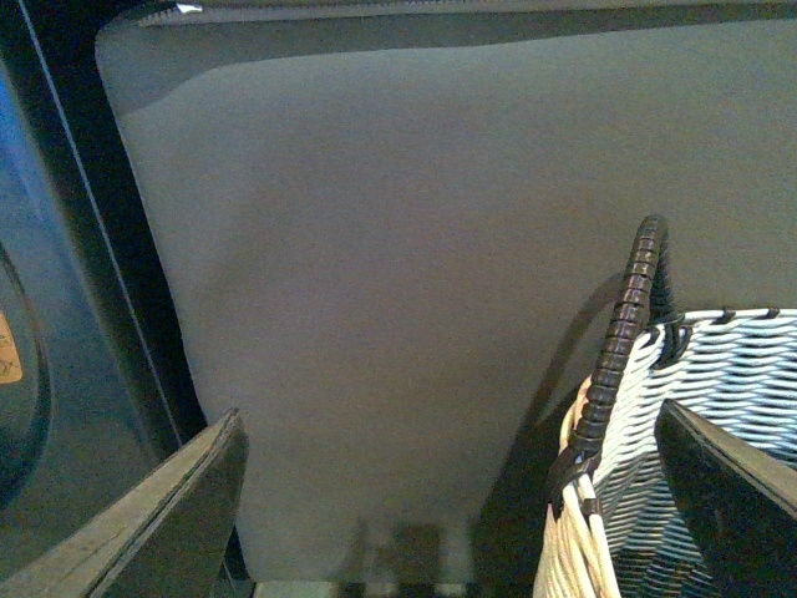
Only counting the approach direction, the white woven basket located at 735,374 is forward of the fingertip plane by 18.4 cm.
To be in line with the white woven basket located at 735,374, the fingertips should slide 21.4 cm right.
